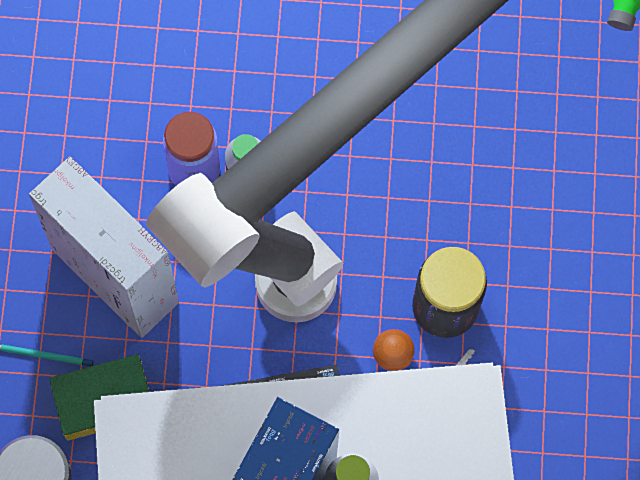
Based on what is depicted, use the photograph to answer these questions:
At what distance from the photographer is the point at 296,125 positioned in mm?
1882

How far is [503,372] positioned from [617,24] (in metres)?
0.415

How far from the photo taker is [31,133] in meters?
2.385

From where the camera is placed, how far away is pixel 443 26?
1933 mm

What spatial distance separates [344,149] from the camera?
238.4 cm

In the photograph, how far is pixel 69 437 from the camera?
2266 mm

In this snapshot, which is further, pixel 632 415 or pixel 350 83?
pixel 632 415

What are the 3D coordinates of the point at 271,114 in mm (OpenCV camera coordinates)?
(-58, -149, 2395)

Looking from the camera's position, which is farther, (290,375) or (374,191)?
(374,191)

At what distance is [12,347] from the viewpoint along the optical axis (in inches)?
90.70

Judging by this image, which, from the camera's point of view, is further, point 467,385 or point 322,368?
point 322,368

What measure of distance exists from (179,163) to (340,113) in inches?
16.43

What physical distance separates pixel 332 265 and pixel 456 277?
13.6cm

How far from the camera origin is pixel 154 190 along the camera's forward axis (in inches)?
93.17

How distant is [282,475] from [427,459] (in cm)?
21.8

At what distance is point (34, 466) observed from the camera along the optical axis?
2.237 m

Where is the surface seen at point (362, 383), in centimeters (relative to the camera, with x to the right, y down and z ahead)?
(4.1, 13.9, 195.2)
